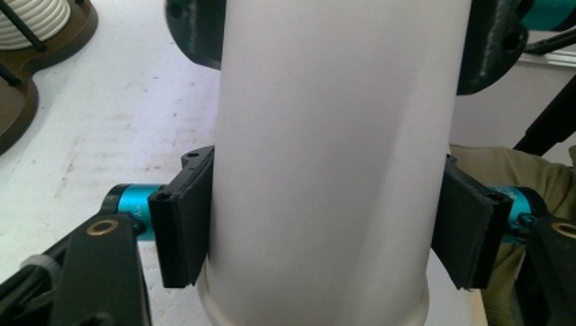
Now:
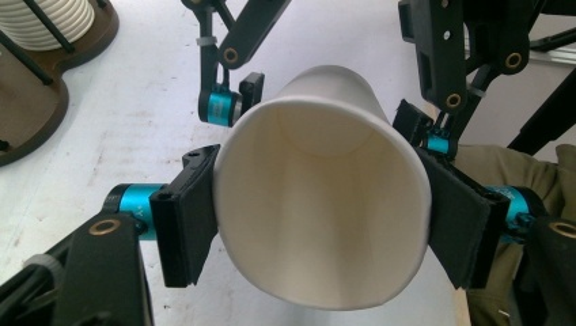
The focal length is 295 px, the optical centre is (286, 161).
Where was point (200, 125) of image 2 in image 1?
[183, 128]
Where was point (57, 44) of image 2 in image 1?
[27, 42]
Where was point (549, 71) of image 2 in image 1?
[547, 74]
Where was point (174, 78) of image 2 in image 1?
[156, 77]
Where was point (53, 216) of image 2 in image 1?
[12, 233]
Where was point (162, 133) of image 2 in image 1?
[141, 138]
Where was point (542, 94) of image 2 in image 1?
[541, 96]
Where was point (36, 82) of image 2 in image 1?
[0, 83]
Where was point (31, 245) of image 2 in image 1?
out of view
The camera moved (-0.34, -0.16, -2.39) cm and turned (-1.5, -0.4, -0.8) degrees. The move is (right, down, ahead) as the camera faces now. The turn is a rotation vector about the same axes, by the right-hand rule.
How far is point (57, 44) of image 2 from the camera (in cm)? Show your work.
In image 1: (27, 42)
Lens distortion: small
With the camera's turn undone = (27, 42) rotated by (1.5, 0.4, 0.8) degrees = (30, 30)
Shift in x = 30 - 57 = -27 px
Pixels from centre = 30 - 286 = -256 px
Depth = (focal length · move right - pixels from centre · move ahead) / shift = (295 · (-0.34) - (-256) · (-2.39)) / (-27) = (-100.3 - 611.84) / (-27) = -712.14 / (-27) = 26.4 cm
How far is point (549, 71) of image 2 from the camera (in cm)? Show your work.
In image 1: (547, 74)
Lens distortion: small
With the camera's turn undone = (547, 74) rotated by (1.5, 0.4, 0.8) degrees = (554, 69)
Shift in x = 554 - 549 = 5 px, too small to triangulate
Estimated depth ≈ 106.3 cm
